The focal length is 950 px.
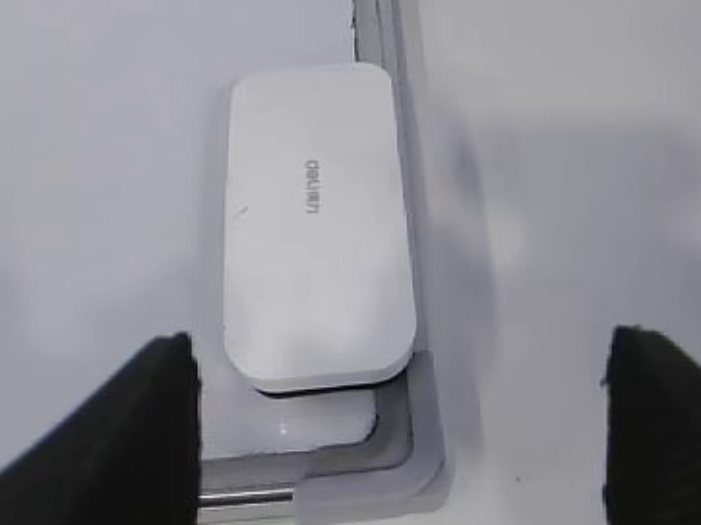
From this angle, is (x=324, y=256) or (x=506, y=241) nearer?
(x=324, y=256)

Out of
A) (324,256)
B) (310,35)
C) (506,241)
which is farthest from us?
(310,35)

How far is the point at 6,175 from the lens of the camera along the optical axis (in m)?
0.38

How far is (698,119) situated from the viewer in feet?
1.27

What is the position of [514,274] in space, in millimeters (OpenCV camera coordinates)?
(61, 4, 351)

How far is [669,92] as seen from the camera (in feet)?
1.30

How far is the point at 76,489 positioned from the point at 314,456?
0.730 feet

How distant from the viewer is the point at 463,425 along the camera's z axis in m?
0.32

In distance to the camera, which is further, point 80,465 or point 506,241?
point 506,241

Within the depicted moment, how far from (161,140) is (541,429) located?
0.611 ft

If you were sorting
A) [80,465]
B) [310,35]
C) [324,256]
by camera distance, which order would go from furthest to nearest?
[310,35]
[324,256]
[80,465]

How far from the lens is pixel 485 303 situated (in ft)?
1.13

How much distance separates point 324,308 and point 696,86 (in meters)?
0.20

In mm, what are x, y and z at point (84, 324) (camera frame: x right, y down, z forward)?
(-92, 21, 340)

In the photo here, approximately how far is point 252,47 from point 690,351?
21.8 centimetres

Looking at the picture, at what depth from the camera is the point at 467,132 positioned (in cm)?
38.7

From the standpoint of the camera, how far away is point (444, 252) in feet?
1.17

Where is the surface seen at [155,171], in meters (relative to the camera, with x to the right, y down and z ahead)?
(-0.076, -0.036, 0.376)

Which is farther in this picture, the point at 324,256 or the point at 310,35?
the point at 310,35

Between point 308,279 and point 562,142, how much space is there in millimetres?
137

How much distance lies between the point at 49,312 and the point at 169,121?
0.09 metres

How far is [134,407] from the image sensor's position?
9.9 cm

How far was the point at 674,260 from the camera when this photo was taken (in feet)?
1.15
